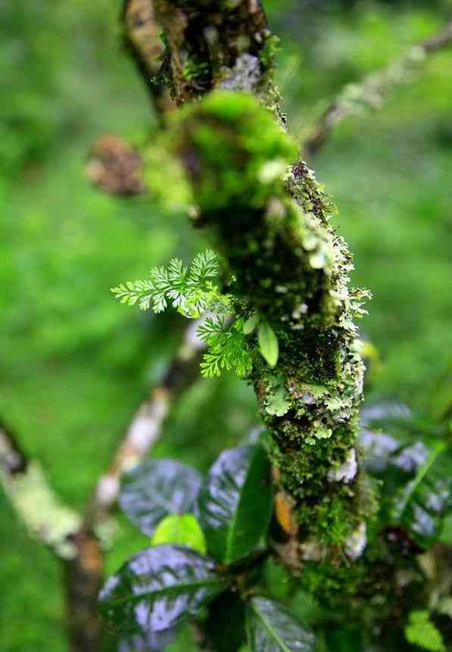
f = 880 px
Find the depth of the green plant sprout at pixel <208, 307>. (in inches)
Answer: 15.9 in.
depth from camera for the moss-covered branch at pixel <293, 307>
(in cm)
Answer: 37.1 cm.
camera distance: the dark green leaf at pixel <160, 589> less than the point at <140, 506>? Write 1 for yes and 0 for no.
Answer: 1
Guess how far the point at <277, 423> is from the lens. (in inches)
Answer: 16.4 in.
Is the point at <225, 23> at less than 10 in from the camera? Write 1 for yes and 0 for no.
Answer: 0
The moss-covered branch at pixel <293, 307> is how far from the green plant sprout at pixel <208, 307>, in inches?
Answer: 2.0 in.
